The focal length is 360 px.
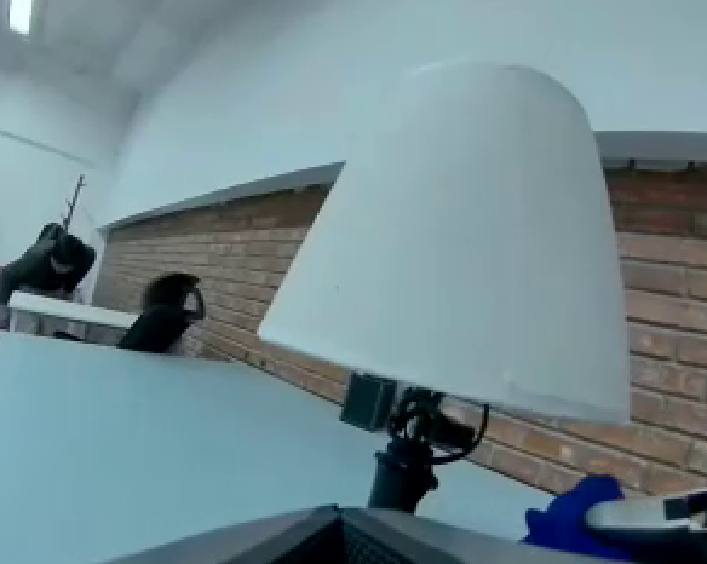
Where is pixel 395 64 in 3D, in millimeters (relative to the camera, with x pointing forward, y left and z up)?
(1006, -127, 642)

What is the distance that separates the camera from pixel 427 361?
12.0 cm

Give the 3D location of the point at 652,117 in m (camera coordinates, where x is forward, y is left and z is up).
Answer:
(0.535, -0.531, 0.306)

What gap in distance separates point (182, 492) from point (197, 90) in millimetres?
2595

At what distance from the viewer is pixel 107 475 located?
1.097 ft

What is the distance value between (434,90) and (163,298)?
119.1cm

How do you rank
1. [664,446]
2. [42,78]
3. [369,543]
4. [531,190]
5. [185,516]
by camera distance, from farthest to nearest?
1. [42,78]
2. [664,446]
3. [185,516]
4. [531,190]
5. [369,543]

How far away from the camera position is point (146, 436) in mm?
468

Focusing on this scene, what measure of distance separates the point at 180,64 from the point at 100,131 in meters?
1.608

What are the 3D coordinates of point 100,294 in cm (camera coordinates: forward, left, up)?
(341.9, 269.6, -7.7)

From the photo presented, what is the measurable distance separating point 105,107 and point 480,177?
197.77 inches

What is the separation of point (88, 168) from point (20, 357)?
13.495 ft

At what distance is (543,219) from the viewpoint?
0.470 ft

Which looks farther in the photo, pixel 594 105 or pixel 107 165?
pixel 107 165

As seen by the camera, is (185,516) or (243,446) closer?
(185,516)

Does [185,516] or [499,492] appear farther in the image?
[499,492]

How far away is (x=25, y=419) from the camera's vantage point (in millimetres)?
376

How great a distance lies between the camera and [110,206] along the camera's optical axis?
3.396 m

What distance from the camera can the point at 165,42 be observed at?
2925 mm

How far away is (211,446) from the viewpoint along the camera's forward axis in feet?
1.657

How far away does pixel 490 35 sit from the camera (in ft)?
2.671

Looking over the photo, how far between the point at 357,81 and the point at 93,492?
1213 millimetres

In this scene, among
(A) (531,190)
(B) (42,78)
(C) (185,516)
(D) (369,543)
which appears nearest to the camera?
(D) (369,543)
